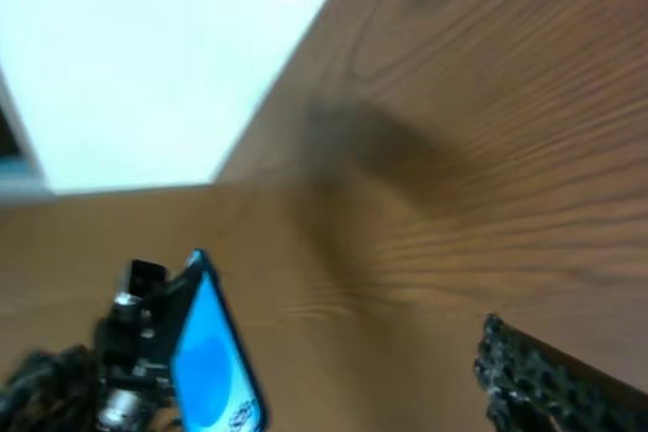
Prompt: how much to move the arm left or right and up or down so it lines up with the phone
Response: Left: 36 millimeters, down: 132 millimeters.

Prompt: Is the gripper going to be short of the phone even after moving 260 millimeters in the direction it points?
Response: No.

